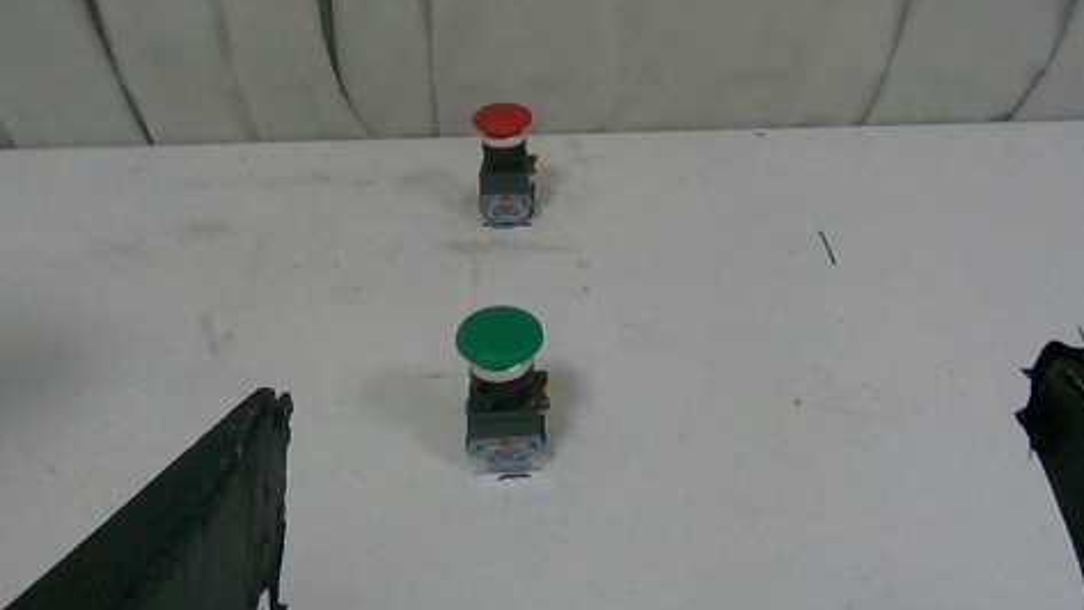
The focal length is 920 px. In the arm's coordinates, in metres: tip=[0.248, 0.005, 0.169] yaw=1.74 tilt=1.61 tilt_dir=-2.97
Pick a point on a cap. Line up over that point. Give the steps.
Cap: pixel (500, 338)
Where the gripper would land: below the image
Offset right in the image: about -0.036 m
Offset up in the image: about 0.247 m
Image right, in the arm's axes = (cos(yaw), sin(yaw)) = (cos(1.74), sin(1.74)) = (-0.168, 0.986)
Image up, in the arm's axes = (-sin(yaw), cos(yaw)) = (-0.986, -0.168)
Move = offset right * image right + offset up * image up = -0.036 * (-0.168, 0.986) + 0.247 * (-0.986, -0.168) = (-0.237, -0.077) m
New position = tip + move = (0.248, 0.005) + (-0.237, -0.077) = (0.011, -0.072) m
Length of the move = sqrt((-0.237)^2 + (-0.077)^2) = 0.249 m
Lined up already (within 0.02 m)? 0.249 >= 0.02, so no
